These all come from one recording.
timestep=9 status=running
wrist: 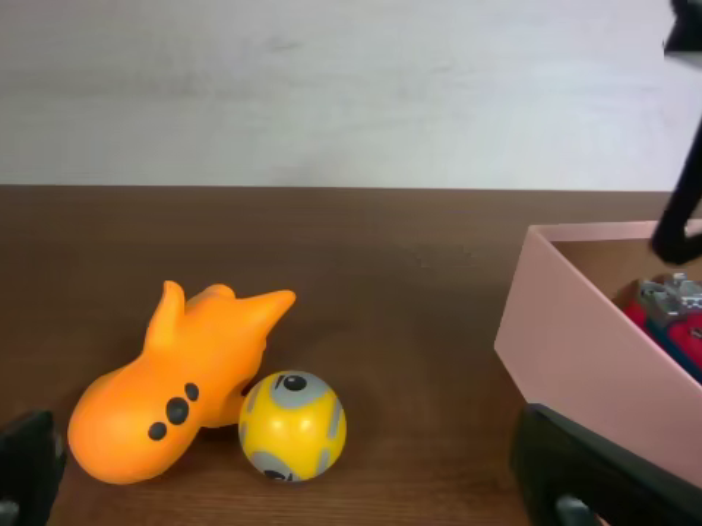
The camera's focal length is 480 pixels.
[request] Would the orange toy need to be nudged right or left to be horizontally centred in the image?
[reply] right
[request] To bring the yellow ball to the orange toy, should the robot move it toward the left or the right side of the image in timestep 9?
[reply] left
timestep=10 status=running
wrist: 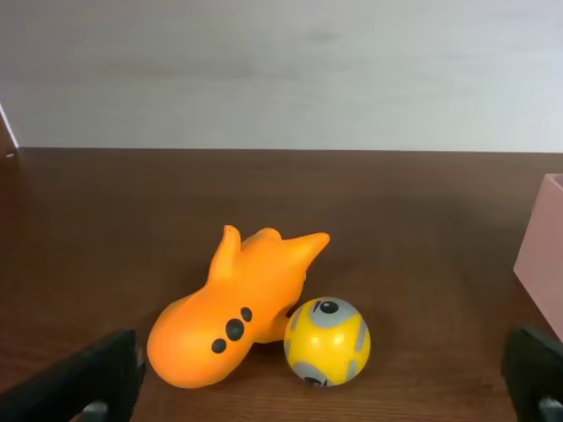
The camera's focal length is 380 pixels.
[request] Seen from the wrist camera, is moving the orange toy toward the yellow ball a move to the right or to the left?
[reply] right
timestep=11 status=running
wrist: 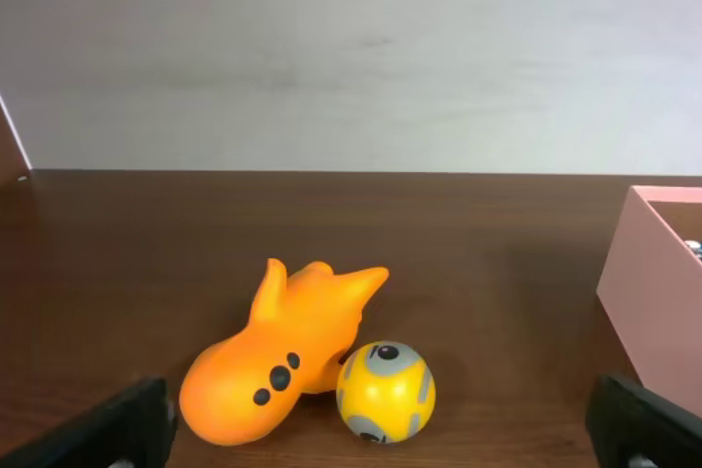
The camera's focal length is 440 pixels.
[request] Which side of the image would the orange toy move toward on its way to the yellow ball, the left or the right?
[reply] right
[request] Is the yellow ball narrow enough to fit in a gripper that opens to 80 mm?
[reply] Yes
